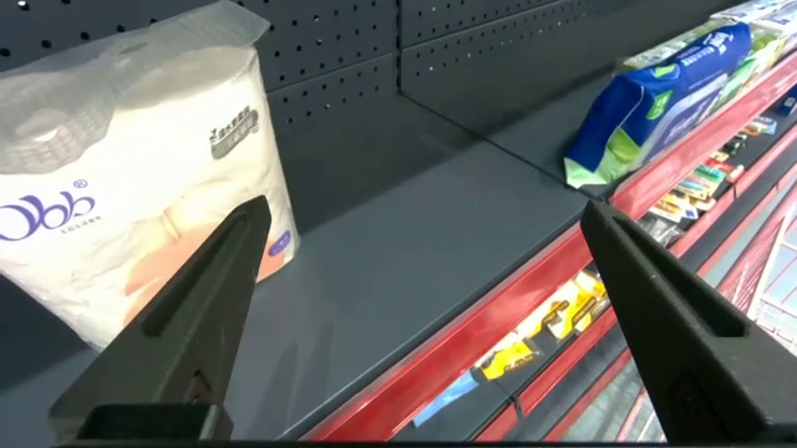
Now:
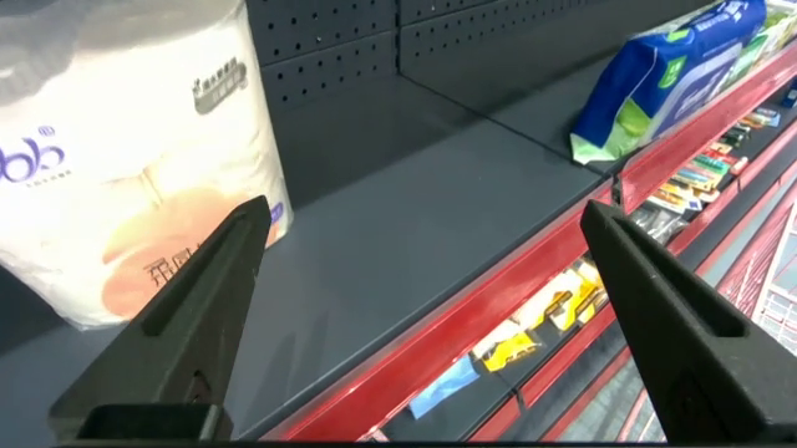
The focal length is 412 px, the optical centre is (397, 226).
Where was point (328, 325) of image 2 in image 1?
[333, 349]
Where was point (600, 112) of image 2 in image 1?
[593, 138]
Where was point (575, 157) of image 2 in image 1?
[569, 181]
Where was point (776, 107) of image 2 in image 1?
[773, 115]
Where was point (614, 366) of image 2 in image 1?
[612, 371]
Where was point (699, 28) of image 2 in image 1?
[684, 62]
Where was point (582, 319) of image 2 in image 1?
[578, 327]
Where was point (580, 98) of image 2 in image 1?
[575, 120]
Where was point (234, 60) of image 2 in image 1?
[248, 108]
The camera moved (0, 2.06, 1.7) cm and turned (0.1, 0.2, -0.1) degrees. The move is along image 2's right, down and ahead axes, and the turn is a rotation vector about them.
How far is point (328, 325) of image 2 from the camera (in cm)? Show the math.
Same point in image 1: (333, 349)
Lens distortion: small
With the camera's turn undone = (333, 349) rotated by (-0.1, -0.2, 0.1) degrees = (331, 350)
Disparity in y = 350 - 325 = 25 px
Pixels from centre = 350 - 226 = 124 px
Depth = (focal length · move down - pixels from centre · move ahead) / disparity = (412 · 2.06 - 124 · 1.7) / 25 = (848.72 - 210.8) / 25 = 637.92 / 25 = 25.5 cm
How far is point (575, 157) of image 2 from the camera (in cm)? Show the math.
Same point in image 1: (569, 181)
Lens distortion: small
With the camera's turn undone = (569, 181) rotated by (-0.1, -0.2, 0.1) degrees = (567, 182)
Disparity in y = 182 - 157 = 25 px
Pixels from centre = 182 - 226 = -44 px
Depth = (focal length · move down - pixels from centre · move ahead) / disparity = (412 · 2.06 - (-44) · 1.7) / 25 = (848.72 - (-74.8)) / 25 = 923.52 / 25 = 36.9 cm
